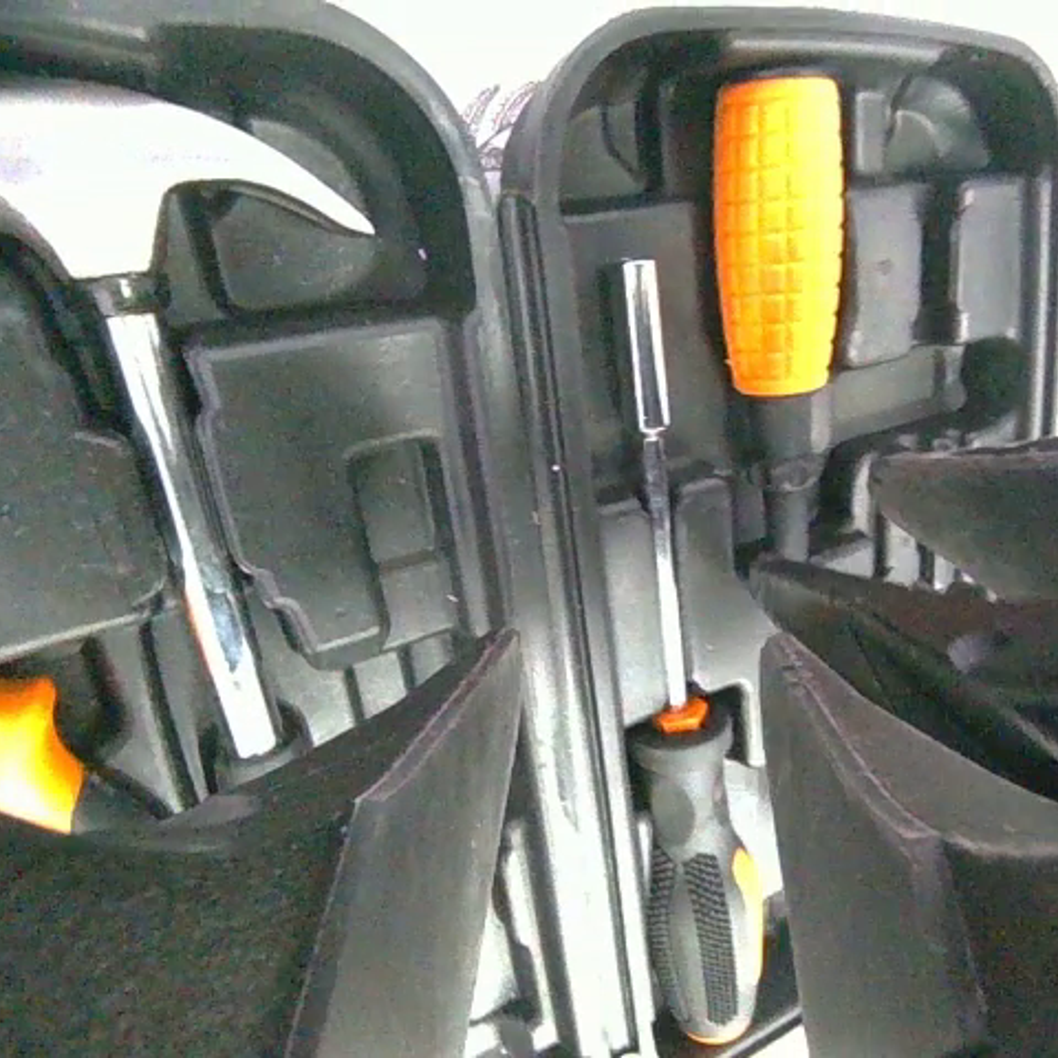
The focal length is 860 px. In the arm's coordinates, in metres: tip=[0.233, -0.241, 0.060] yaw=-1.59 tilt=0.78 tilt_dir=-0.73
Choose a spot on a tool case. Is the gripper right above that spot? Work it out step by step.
Tool case: at (419, 441)
Going straight down, the gripper lands at: (567, 602)
Offset right in the picture ≈ -0.026 m
Offset up in the picture ≈ 0.034 m
Picture right, in the arm's axes = (cos(yaw), sin(yaw)) = (cos(-1.59), sin(-1.59)) = (-0.019, -1.000)
Picture up, in the arm's axes = (-sin(yaw), cos(yaw)) = (1.000, -0.019)
Move = offset right · picture right + offset up · picture up = -0.026 · (-0.019, -1.000) + 0.034 · (1.000, -0.019) = (0.034, 0.025) m
Target = tip + move = (0.233, -0.241) + (0.034, 0.025) = (0.267, -0.216) m
Distance to move = √(0.034² + 0.025²) = 0.042 m
Lined up (within 0.02 m)? 0.042 ≥ 0.02, so no
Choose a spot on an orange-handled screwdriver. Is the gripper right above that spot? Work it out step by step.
Orange-handled screwdriver: at (776, 188)
Going straight down, the gripper lands at: (567, 602)
Offset right in the picture ≈ 0.051 m
Offset up in the picture ≈ 0.078 m
Picture right, in the arm's axes = (cos(yaw), sin(yaw)) = (cos(-1.59), sin(-1.59)) = (-0.019, -1.000)
Picture up, in the arm's axes = (-sin(yaw), cos(yaw)) = (1.000, -0.019)
Move = offset right · picture right + offset up · picture up = 0.051 · (-0.019, -1.000) + 0.078 · (1.000, -0.019) = (0.077, -0.052) m
Target = tip + move = (0.233, -0.241) + (0.077, -0.052) = (0.310, -0.293) m
Distance to move = √(0.077² + (-0.052)²) = 0.093 m
Lined up (within 0.02 m)? 0.093 ≥ 0.02, so no
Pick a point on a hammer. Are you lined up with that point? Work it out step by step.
Hammer: at (82, 159)
Going straight down, the gripper lands at: (567, 602)
Offset right in the picture ≈ -0.069 m
Offset up in the picture ≈ 0.078 m
Picture right, in the arm's axes = (cos(yaw), sin(yaw)) = (cos(-1.59), sin(-1.59)) = (-0.019, -1.000)
Picture up, in the arm's axes = (-sin(yaw), cos(yaw)) = (1.000, -0.019)
Move = offset right · picture right + offset up · picture up = -0.069 · (-0.019, -1.000) + 0.078 · (1.000, -0.019) = (0.079, 0.068) m
Target = tip + move = (0.233, -0.241) + (0.079, 0.068) = (0.312, -0.173) m
Distance to move = √(0.079² + 0.068²) = 0.104 m
Lined up (within 0.02 m)? 0.104 ≥ 0.02, so no
